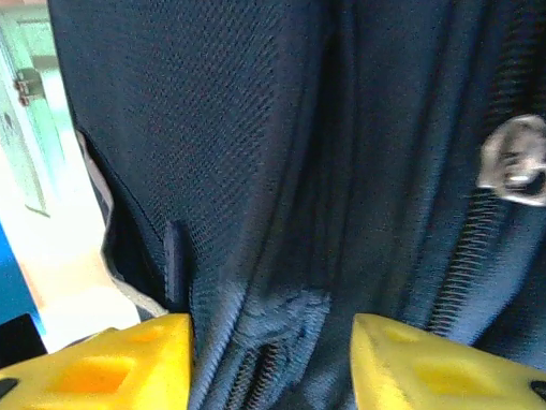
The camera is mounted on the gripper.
Between point (x=389, y=396) and point (x=12, y=253), the greater distance from the camera belongs to point (x=12, y=253).
The distance from point (x=389, y=396) to point (x=12, y=253) is 72.2 cm.
Judging by eye, point (x=73, y=386) is 6.9 cm from the camera.
The distance from point (x=63, y=294) to point (x=73, y=386) is 71.8 cm.
The distance between the camera and point (x=544, y=381) comes out to 6.5 cm.
Straight-line distance, point (x=544, y=381) to point (x=176, y=386): 6.1 cm.
